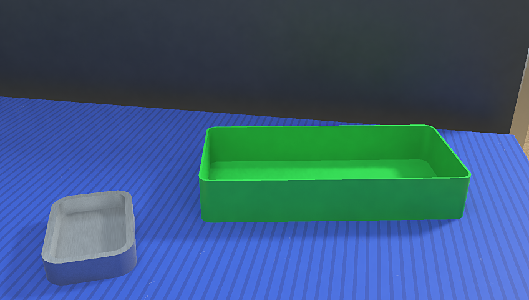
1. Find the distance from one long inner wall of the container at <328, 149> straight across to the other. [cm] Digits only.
16.6
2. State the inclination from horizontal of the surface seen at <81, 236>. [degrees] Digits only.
0
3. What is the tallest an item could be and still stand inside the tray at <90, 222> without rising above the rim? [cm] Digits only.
2.1
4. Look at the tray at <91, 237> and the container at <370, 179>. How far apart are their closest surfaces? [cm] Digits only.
8.6
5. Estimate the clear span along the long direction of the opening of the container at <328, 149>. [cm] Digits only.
34.7
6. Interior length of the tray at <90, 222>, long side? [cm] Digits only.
12.8
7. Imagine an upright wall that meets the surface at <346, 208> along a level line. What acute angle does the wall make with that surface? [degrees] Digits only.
0
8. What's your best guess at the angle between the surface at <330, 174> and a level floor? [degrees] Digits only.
0
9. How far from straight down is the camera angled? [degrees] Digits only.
64
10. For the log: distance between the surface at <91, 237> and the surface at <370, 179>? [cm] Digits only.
35.4
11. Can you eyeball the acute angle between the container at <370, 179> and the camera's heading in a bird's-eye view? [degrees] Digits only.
88
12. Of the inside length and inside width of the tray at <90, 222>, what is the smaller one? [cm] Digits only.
8.2
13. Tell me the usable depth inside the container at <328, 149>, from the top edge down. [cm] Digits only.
6.0
